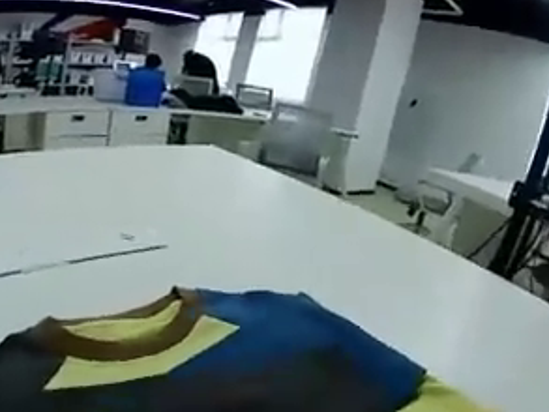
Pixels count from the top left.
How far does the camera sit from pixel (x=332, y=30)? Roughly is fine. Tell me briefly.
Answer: 4.6 meters, roughly.
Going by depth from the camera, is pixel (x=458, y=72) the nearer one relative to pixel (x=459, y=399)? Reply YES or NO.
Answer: NO.
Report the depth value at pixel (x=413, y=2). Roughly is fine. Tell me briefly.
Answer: Roughly 4.3 meters.
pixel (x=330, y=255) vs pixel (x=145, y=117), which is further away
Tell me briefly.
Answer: Pixel (x=145, y=117) sits farther back.
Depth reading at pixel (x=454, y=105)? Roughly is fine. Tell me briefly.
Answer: The camera is 4.7 meters from pixel (x=454, y=105).
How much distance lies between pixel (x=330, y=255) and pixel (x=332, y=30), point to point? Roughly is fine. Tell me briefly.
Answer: About 4.7 meters.
